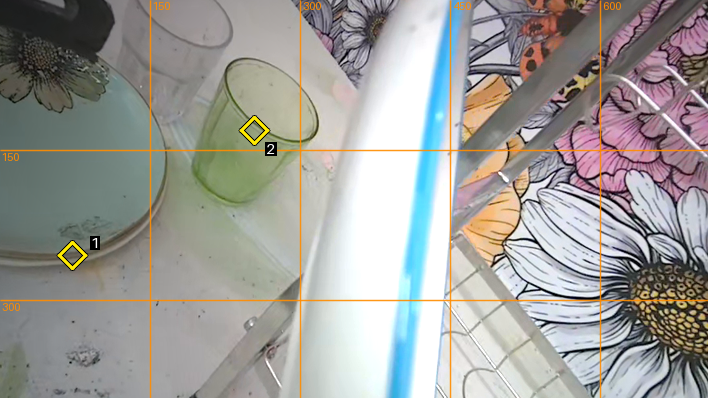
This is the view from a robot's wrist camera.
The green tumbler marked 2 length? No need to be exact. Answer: 11 centimetres
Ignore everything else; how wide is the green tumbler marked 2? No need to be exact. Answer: 7 centimetres
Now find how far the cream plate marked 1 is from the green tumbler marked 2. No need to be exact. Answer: 14 centimetres
